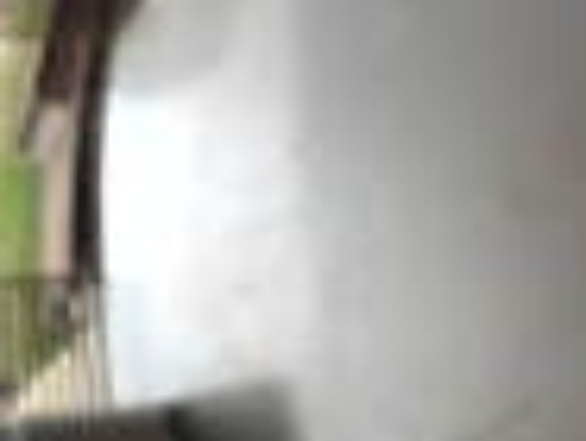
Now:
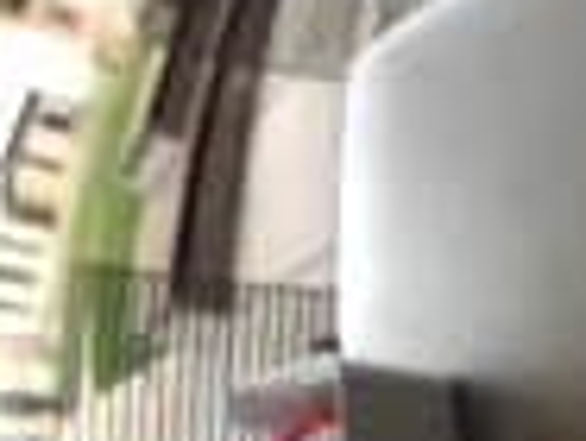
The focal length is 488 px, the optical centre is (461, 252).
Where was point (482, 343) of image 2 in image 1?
[195, 371]
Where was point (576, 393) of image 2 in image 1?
[254, 440]
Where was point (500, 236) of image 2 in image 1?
[200, 255]
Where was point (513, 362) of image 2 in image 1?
[214, 395]
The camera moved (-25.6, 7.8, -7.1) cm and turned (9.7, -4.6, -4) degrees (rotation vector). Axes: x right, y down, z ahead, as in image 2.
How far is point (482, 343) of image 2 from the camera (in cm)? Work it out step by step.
Same point in image 1: (195, 371)
Lens distortion: too large to triangulate
Depth by eye ≈ 49.7 cm
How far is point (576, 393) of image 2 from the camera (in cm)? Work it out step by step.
Same point in image 1: (254, 440)
Lens distortion: too large to triangulate
Depth by eye ≈ 41.9 cm
